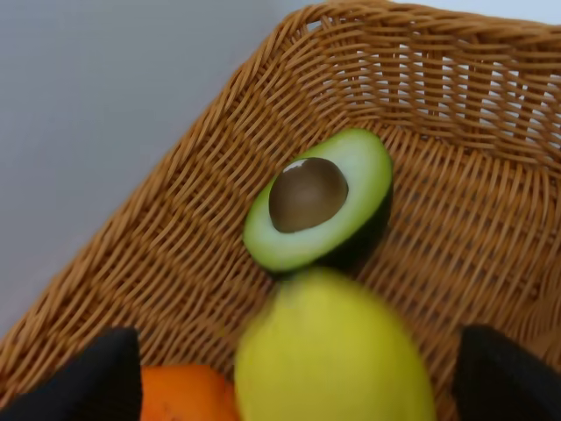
Input: Identify whichever of point (41, 210) and point (211, 42) lies farther from the camera.
Output: Looks like point (211, 42).
Input: Compute the depth of point (163, 82) in camera coordinates.
Output: Its depth is about 32.8 centimetres.
Input: What depth would a depth sensor at the camera report for point (35, 106)?
Output: I'd estimate 26.7 centimetres.
